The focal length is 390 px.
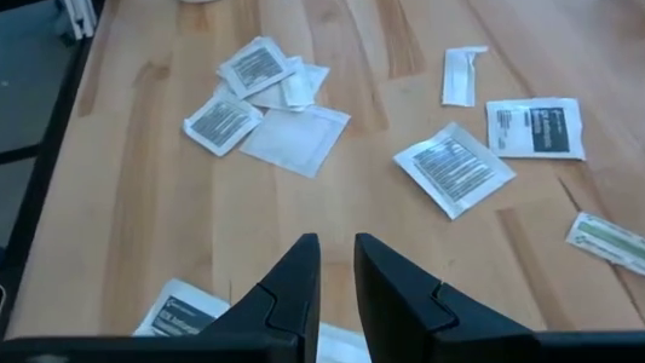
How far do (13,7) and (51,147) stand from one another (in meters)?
0.28

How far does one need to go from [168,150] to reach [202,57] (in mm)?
109

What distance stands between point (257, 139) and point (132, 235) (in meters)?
0.11

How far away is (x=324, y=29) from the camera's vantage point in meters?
0.36

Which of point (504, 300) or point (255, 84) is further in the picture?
point (255, 84)

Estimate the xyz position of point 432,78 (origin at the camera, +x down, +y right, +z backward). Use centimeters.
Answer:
(-7.9, 8.4, -30.6)

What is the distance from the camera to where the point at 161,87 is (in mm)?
352

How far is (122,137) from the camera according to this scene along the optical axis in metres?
0.32

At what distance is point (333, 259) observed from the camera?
23.7 centimetres

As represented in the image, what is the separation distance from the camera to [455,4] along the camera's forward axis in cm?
35.0

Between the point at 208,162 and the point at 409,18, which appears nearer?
the point at 208,162

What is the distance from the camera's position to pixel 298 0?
393mm

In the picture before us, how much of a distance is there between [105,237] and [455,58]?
0.29 meters

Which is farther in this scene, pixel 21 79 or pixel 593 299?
pixel 21 79

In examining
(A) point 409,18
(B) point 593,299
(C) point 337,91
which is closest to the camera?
(B) point 593,299

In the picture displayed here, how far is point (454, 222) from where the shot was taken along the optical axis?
238 millimetres

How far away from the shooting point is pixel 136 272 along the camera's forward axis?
252 mm

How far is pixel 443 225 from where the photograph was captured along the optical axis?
238 mm

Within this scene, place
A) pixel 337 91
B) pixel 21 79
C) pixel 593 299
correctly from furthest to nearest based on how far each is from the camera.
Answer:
1. pixel 21 79
2. pixel 337 91
3. pixel 593 299

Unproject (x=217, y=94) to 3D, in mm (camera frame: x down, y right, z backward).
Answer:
(-73, -89, -331)

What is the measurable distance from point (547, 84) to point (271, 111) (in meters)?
0.20

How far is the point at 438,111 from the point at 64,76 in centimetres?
36.2

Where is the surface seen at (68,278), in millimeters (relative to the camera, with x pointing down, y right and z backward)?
(66, -171, -257)
